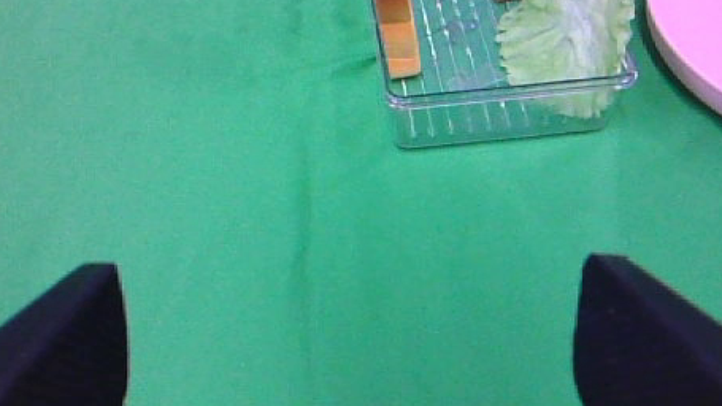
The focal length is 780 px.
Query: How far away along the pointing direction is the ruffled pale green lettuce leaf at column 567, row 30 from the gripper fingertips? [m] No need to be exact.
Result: 0.36 m.
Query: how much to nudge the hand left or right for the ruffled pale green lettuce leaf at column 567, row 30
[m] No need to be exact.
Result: 0.14 m right.
